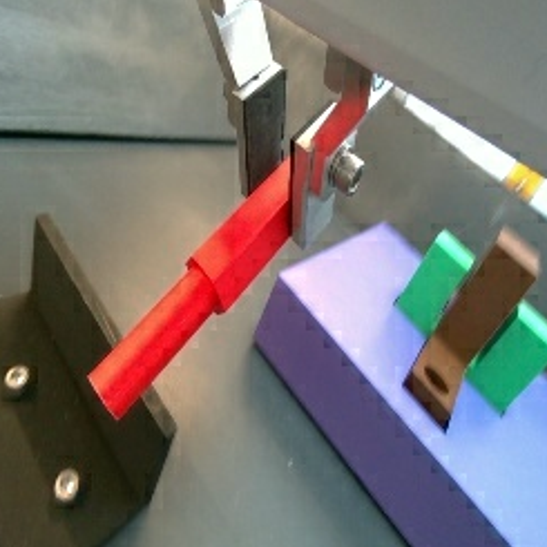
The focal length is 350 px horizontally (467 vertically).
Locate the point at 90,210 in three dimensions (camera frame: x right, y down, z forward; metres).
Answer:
(-0.151, -0.039, 0.282)

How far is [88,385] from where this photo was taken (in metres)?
0.173

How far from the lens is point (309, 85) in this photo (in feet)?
1.809

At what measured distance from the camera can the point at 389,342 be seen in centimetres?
26.1

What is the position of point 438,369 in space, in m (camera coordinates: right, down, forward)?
(0.116, 0.051, 0.247)

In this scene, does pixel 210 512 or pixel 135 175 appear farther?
pixel 135 175

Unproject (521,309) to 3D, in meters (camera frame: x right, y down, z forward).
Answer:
(0.188, 0.020, 0.267)

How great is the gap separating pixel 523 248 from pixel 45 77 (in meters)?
0.416

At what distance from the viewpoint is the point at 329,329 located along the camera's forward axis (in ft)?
0.770

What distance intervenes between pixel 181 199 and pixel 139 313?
14.0 cm

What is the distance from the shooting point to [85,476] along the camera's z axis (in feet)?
0.514

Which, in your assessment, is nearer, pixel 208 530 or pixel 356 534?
pixel 208 530

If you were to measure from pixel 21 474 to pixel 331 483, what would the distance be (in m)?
0.173

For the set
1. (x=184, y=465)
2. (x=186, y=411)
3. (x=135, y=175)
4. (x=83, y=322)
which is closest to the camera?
(x=83, y=322)

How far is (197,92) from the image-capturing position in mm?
460

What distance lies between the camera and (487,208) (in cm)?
44.2

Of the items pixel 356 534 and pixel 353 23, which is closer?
pixel 353 23

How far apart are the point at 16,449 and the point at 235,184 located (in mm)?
327

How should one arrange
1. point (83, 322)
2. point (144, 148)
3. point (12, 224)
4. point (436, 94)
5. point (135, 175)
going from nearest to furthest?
1. point (436, 94)
2. point (83, 322)
3. point (12, 224)
4. point (135, 175)
5. point (144, 148)

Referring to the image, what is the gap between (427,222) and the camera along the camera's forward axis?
18.79 inches

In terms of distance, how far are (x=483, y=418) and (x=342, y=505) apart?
0.390 feet

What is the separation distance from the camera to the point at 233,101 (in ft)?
0.425

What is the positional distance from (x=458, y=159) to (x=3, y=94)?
19.50 inches
